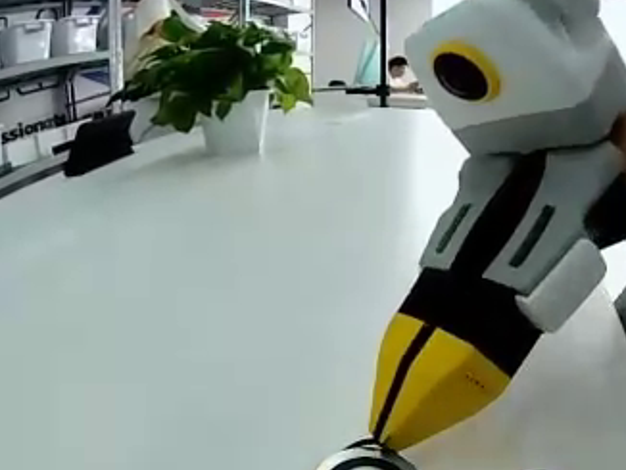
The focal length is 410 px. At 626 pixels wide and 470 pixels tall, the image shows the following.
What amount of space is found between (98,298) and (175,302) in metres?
0.08

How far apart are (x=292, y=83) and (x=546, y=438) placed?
75.8 centimetres

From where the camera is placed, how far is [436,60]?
0.445ft

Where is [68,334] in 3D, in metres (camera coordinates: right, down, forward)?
(-0.178, 0.062, 0.247)

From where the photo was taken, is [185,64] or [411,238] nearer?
[411,238]

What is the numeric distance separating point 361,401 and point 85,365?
0.17m

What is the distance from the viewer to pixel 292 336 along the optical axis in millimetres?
230

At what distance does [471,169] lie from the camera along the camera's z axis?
0.18 metres

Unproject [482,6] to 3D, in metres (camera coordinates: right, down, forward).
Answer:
(0.052, -0.079, 0.112)

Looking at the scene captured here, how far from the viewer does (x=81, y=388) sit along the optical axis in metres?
0.19

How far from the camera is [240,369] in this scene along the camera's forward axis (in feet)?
0.67

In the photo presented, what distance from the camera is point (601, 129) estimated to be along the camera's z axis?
4.34 inches

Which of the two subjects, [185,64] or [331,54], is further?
[331,54]

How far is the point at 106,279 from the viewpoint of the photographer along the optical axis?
32.4 centimetres

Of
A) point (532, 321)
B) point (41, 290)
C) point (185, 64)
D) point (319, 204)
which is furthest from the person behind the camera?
point (185, 64)

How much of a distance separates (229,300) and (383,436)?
0.17 meters

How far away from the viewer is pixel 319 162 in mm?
680

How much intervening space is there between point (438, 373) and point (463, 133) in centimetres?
10.4

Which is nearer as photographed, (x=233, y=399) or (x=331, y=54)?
(x=233, y=399)

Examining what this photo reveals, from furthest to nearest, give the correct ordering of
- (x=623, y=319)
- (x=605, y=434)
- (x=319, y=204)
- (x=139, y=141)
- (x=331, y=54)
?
(x=331, y=54), (x=139, y=141), (x=319, y=204), (x=623, y=319), (x=605, y=434)

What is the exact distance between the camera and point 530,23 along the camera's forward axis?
0.11 metres

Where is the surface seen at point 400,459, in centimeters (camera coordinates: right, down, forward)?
(2.9, 7.9, 12.5)

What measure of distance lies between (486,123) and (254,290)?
19.4 centimetres
